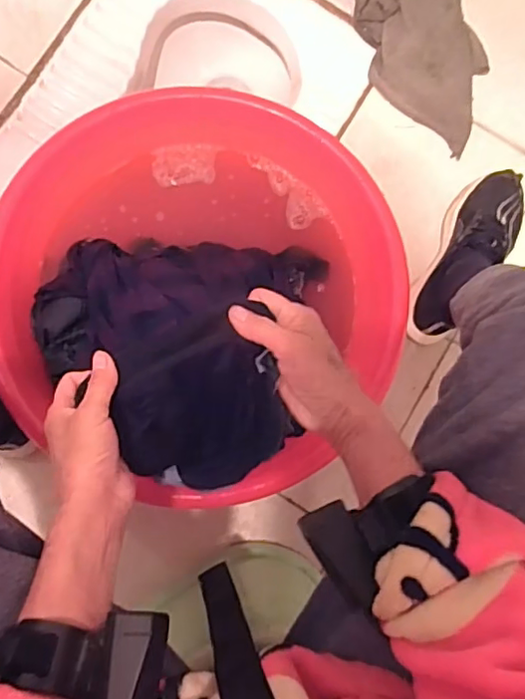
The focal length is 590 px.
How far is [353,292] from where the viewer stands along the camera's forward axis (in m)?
0.756

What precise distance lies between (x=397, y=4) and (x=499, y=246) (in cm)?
40.0

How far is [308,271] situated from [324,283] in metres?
0.026

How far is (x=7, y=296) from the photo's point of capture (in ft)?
2.177

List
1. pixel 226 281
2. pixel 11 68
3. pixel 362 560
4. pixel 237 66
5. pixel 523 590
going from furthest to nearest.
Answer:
pixel 237 66 → pixel 11 68 → pixel 226 281 → pixel 362 560 → pixel 523 590

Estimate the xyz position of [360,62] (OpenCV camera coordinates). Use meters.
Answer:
(0.148, -0.439, 0.891)

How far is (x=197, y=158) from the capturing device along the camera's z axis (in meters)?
0.748

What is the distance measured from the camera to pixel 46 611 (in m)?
0.351

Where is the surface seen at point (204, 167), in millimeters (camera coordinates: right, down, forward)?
(-75, -235, 750)

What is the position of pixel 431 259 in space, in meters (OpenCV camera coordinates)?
(0.245, -0.131, 0.852)

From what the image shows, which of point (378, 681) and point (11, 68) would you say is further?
point (11, 68)

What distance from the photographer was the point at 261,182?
0.756 meters

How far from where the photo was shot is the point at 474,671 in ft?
1.036

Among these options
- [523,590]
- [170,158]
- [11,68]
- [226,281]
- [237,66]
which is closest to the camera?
[523,590]

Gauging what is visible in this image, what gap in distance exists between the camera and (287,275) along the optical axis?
73.0cm

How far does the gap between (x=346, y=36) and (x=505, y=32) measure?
0.811 feet

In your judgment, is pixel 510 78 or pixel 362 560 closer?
pixel 362 560

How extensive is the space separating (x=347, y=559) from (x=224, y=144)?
0.550 meters

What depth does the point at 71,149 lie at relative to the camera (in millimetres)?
681

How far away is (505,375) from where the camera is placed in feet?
1.297

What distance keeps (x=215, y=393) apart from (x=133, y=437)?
0.075 metres

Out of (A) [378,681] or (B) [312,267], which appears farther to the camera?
(B) [312,267]

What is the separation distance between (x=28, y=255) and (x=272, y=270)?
0.293m
